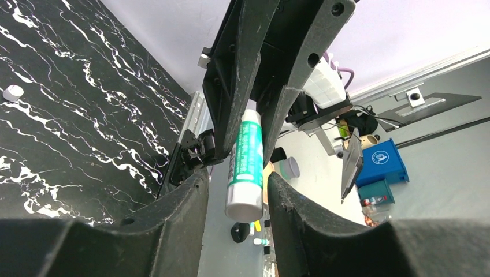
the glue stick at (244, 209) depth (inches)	5
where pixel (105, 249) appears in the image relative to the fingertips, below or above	below
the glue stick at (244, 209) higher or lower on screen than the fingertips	lower
